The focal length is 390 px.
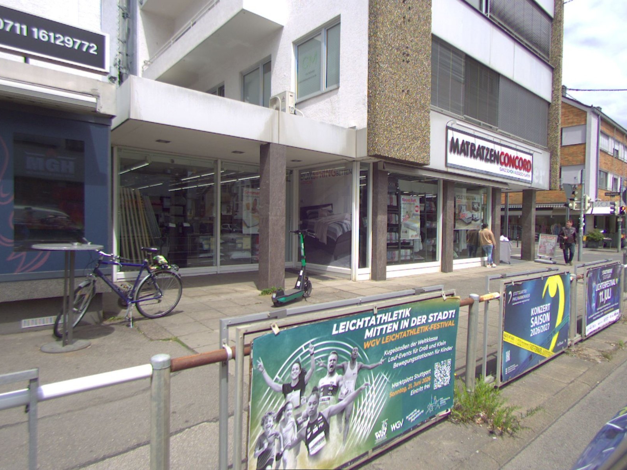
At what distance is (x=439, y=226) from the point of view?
12031 mm

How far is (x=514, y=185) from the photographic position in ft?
51.1

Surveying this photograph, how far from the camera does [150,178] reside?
44.1 ft

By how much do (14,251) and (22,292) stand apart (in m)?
0.48

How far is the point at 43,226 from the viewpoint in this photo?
4.83 meters

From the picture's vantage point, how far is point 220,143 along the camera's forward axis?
7.98 metres

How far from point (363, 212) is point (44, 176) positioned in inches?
306

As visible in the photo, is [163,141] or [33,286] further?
[163,141]

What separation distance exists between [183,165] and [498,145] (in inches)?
393

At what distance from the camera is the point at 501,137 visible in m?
13.0

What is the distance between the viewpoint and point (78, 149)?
5.03 m

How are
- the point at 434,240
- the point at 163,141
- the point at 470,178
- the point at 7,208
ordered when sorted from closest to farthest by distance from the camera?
the point at 7,208
the point at 163,141
the point at 470,178
the point at 434,240

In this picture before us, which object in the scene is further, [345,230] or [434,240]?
[434,240]

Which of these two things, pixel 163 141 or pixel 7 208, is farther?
pixel 163 141

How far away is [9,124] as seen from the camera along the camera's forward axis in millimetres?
4514

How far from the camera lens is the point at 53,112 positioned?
480cm

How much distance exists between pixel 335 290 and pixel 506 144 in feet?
29.9

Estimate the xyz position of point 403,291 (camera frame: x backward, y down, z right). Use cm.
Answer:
(-825, 114, 189)

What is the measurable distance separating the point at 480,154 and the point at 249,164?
284 inches

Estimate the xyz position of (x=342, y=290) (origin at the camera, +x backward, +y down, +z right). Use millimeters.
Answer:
(-8109, 1109, 598)

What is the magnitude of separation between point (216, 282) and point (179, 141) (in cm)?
292

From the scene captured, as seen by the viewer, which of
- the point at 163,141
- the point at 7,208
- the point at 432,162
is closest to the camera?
the point at 7,208

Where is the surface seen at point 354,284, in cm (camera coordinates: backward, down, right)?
(-888, 108, 94)
